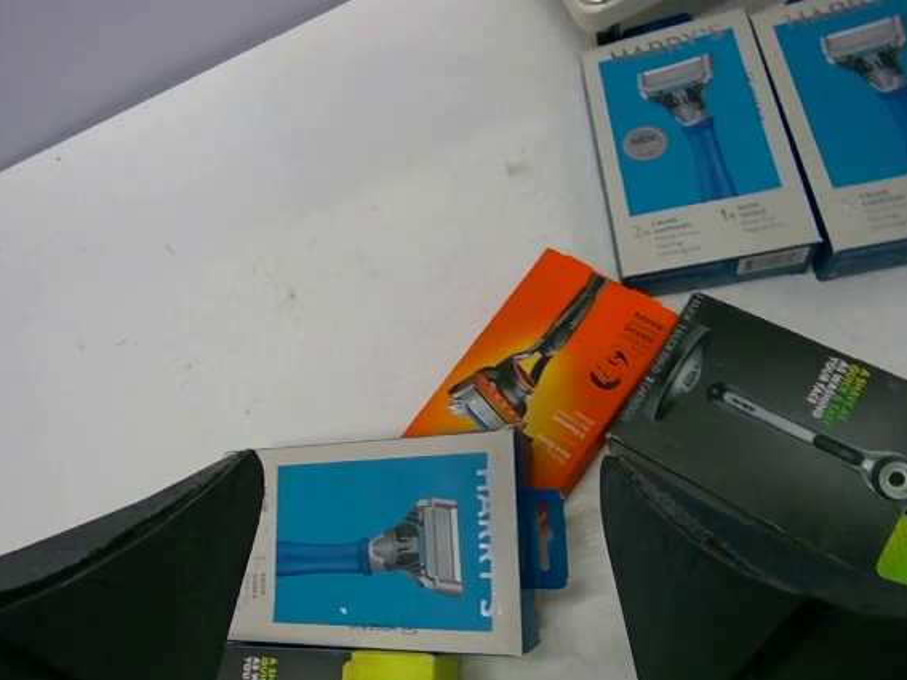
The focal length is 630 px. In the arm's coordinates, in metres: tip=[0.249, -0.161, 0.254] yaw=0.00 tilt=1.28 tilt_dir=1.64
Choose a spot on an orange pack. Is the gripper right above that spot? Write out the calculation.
Orange pack: at (570, 344)
Going straight down, the gripper lands at: (536, 561)
Offset right in the picture ≈ 0.023 m
Offset up in the picture ≈ 0.130 m
Picture right, in the arm's axes = (cos(yaw), sin(yaw)) = (cos(0.00), sin(0.00)) = (1.000, 0.000)
Picture up, in the arm's axes = (-sin(yaw), cos(yaw)) = (0.000, 1.000)
Move = offset right × picture right + offset up × picture up = 0.023 × (1.000, 0.000) + 0.130 × (0.000, 1.000) = (0.023, 0.130) m
Goal = tip + move = (0.249, -0.161) + (0.023, 0.130) = (0.272, -0.031) m
Length of the move = √(0.023² + 0.130²) = 0.132 m
Lined up (within 0.02 m)? 0.132 ≥ 0.02, so no
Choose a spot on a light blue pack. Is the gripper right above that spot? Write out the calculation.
Light blue pack: at (707, 207)
Going straight down, the gripper lands at: (536, 561)
Offset right in the picture ≈ 0.112 m
Offset up in the picture ≈ 0.207 m
Picture right, in the arm's axes = (cos(yaw), sin(yaw)) = (cos(0.00), sin(0.00)) = (1.000, 0.000)
Picture up, in the arm's axes = (-sin(yaw), cos(yaw)) = (0.000, 1.000)
Move = offset right × picture right + offset up × picture up = 0.112 × (1.000, 0.000) + 0.207 × (0.000, 1.000) = (0.112, 0.207) m
Goal = tip + move = (0.249, -0.161) + (0.112, 0.207) = (0.361, 0.046) m
Length of the move = √(0.112² + 0.207²) = 0.235 m
Lined up (within 0.02 m)? 0.235 ≥ 0.02, so no
